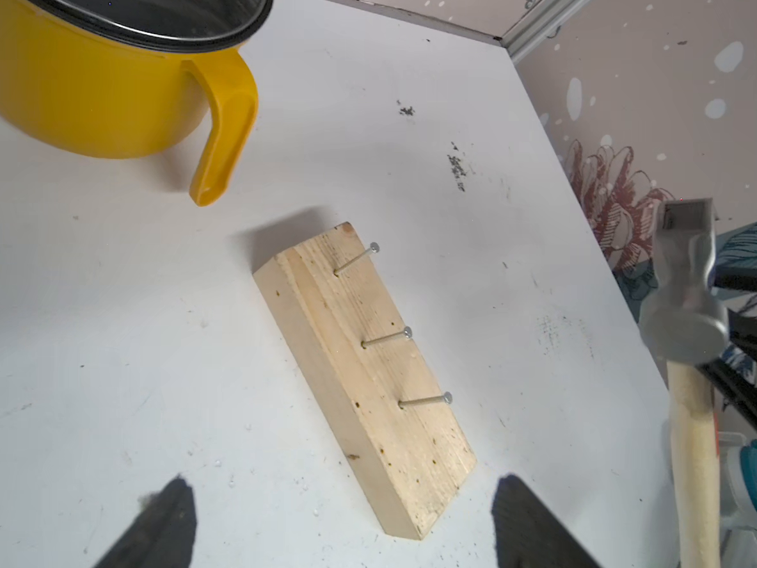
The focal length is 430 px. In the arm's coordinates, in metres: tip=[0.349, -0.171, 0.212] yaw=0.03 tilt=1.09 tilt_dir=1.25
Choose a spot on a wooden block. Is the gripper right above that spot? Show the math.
Wooden block: at (406, 449)
Where the gripper would land: (145, 506)
Error right in the picture ≈ 0.157 m
Error up in the picture ≈ 0.032 m
Picture right, in the arm's axes = (cos(yaw), sin(yaw)) = (cos(0.03), sin(0.03)) = (1.000, 0.030)
Picture up, in the arm's axes = (-sin(yaw), cos(yaw)) = (-0.030, 1.000)
Move = error right * picture right + error up * picture up = 0.157 * (1.000, 0.030) + 0.032 * (-0.030, 1.000) = (0.156, 0.037) m
Target = tip + move = (0.349, -0.171) + (0.156, 0.037) = (0.505, -0.134) m
Distance to move = sqrt(0.156^2 + 0.037^2) = 0.160 m
Lined up (within 0.02 m)? 0.160 >= 0.02, so no
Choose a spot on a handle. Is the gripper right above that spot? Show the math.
Handle: at (219, 68)
Where the gripper would land: (145, 506)
Error right in the picture ≈ -0.028 m, ignoring height (the point only appears right of the landing spot because of the viewpoint)
Error up in the picture ≈ 0.186 m
Picture right, in the arm's axes = (cos(yaw), sin(yaw)) = (cos(0.03), sin(0.03)) = (1.000, 0.030)
Picture up, in the arm's axes = (-sin(yaw), cos(yaw)) = (-0.030, 1.000)
Move = error right * picture right + error up * picture up = -0.028 * (1.000, 0.030) + 0.186 * (-0.030, 1.000) = (-0.034, 0.185) m
Target = tip + move = (0.349, -0.171) + (-0.034, 0.185) = (0.315, 0.014) m
Distance to move = sqrt((-0.034)^2 + 0.185^2) = 0.188 m
Lined up (within 0.02 m)? 0.188 >= 0.02, so no
